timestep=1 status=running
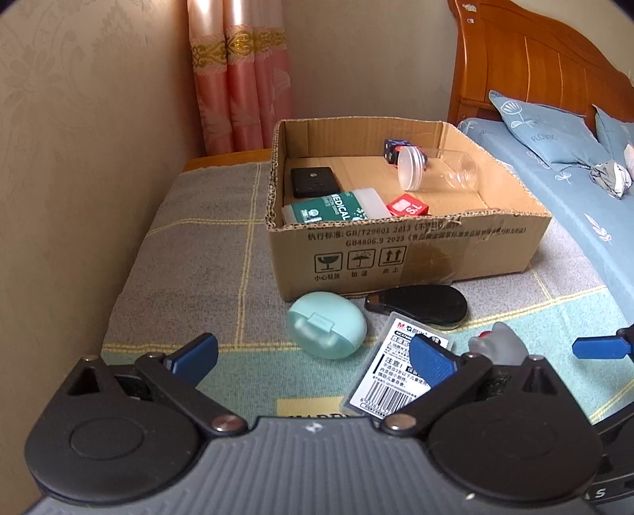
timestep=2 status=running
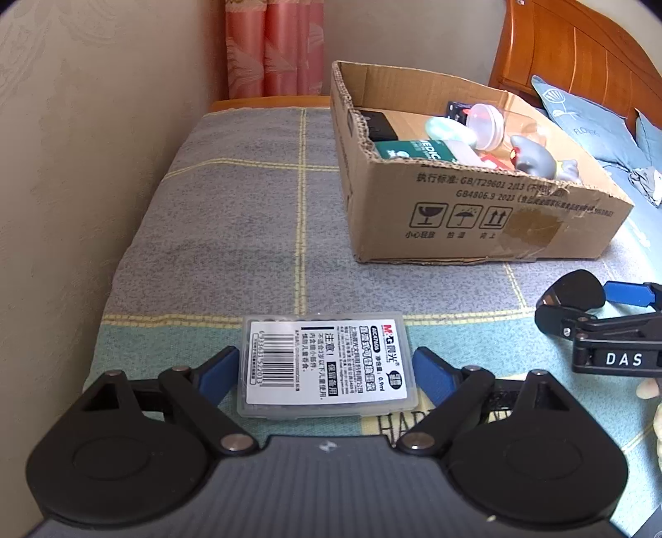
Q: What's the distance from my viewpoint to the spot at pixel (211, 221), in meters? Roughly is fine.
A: 0.21 metres
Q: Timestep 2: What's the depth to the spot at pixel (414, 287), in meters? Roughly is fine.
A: 0.19 metres
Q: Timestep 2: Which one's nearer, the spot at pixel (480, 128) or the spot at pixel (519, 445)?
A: the spot at pixel (519, 445)
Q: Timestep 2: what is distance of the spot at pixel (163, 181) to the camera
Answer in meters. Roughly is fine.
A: 0.25 metres
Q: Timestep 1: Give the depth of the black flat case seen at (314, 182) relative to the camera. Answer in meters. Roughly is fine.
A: 0.32 metres
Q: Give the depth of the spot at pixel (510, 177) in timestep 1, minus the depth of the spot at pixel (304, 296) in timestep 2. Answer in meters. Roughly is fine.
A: 0.07 metres
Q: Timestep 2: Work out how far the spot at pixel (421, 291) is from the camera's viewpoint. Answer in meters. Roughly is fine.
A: 0.19 metres
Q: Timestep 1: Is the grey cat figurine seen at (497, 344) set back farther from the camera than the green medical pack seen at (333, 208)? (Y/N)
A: N
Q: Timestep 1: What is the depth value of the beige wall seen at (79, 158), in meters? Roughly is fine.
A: 0.21 metres
